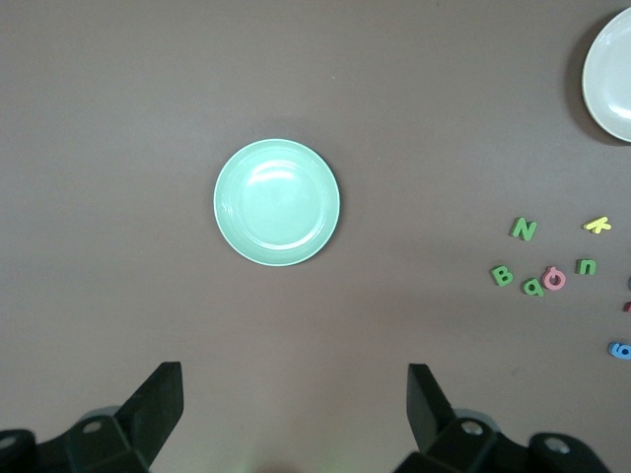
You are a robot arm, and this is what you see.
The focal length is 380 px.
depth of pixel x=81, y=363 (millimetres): 681
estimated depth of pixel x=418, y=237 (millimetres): 621
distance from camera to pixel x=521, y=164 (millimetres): 597
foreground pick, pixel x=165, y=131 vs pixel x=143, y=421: pixel x=143, y=421
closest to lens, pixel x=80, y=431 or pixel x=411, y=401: pixel x=80, y=431
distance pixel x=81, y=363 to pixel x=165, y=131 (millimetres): 440
